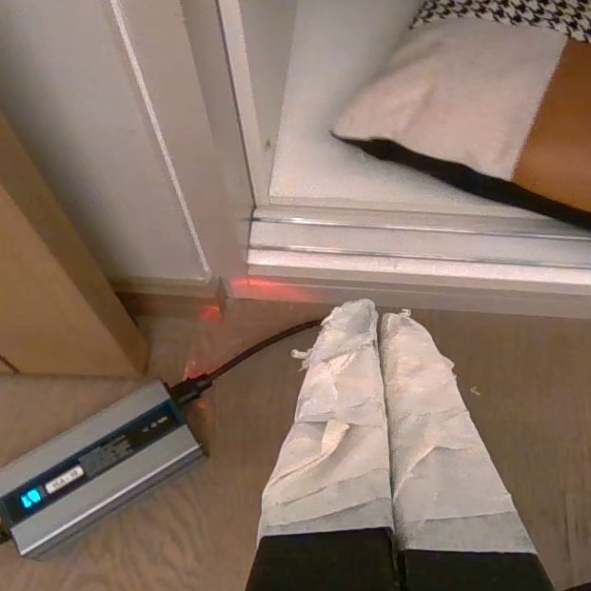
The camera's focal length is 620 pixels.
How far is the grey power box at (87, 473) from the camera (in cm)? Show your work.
True span: about 21.1 cm
Edges: (4, 523), (182, 417)
Span in the image = sqrt((182 - 4)^2 + (523 - 417)^2) = 207 px
Depth = focal length * true span / span in the image = 620 * 21.1 / 207 = 63.2 cm
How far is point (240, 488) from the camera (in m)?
0.703
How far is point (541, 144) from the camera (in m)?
0.655
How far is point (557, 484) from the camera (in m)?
0.695
